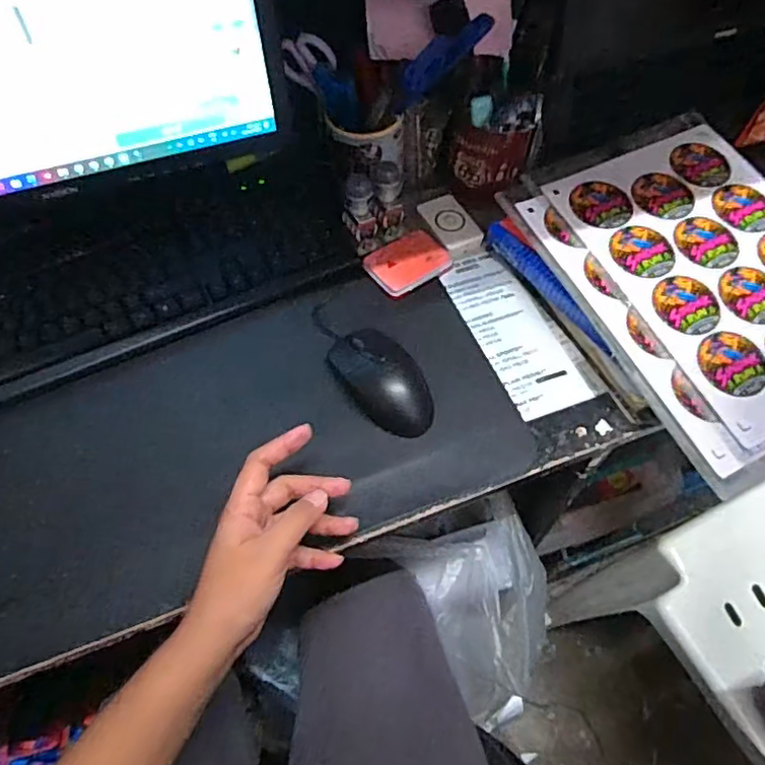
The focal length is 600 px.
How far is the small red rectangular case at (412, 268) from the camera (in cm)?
61.0
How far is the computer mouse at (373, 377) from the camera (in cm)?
52.4
